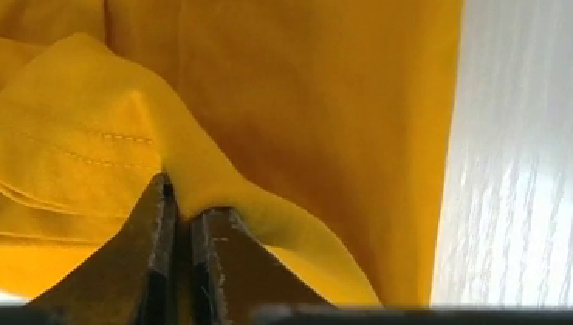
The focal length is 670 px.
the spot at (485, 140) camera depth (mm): 213
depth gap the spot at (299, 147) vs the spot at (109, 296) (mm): 147
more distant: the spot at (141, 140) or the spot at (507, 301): spot at (507, 301)
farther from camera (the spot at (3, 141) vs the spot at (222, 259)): spot at (3, 141)
